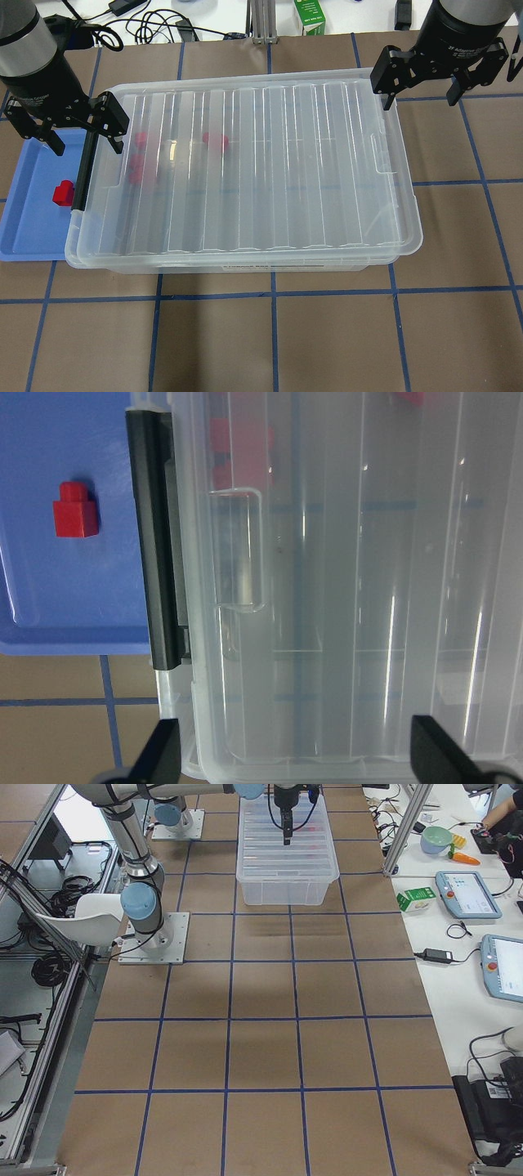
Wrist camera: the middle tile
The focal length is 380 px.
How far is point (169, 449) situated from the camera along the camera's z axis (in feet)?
0.80

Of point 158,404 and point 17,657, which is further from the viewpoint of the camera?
point 17,657

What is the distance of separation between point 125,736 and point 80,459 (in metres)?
0.35

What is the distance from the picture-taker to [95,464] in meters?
0.41

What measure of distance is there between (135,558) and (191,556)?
0.21 meters

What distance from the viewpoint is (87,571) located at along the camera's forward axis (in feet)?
1.46

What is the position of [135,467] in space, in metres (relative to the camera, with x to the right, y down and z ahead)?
(-0.084, -0.076, 0.242)

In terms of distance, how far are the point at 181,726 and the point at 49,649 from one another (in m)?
0.25

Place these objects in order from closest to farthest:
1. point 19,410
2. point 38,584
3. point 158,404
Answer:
point 158,404 < point 19,410 < point 38,584

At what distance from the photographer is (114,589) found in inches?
17.78

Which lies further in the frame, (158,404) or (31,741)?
(31,741)

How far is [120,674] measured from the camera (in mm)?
484

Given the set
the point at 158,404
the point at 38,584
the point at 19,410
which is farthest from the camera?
the point at 38,584

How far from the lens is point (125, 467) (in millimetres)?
410

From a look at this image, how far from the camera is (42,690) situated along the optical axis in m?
0.49

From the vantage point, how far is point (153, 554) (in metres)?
0.25

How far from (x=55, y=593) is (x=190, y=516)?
29.0cm

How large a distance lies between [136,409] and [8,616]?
35.3 cm

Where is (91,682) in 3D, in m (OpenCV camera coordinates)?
(-0.226, 0.122, 0.488)

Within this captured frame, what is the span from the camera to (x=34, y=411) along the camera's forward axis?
392 mm

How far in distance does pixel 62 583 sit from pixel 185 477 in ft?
0.94

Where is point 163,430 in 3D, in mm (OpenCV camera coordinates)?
(-66, -99, 241)

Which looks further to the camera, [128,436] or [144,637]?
[144,637]
